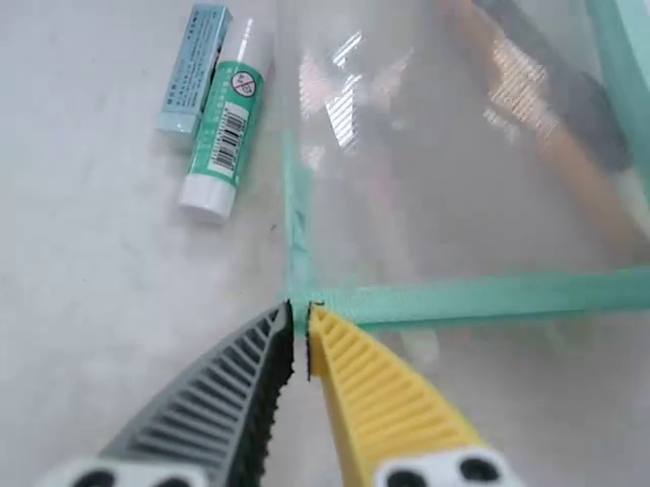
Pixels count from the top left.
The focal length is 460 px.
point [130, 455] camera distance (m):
0.077
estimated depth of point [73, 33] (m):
0.214
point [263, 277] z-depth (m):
0.170
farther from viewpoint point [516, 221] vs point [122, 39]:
point [122, 39]
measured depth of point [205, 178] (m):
0.167
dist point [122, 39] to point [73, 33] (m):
0.025
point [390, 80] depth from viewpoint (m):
0.188
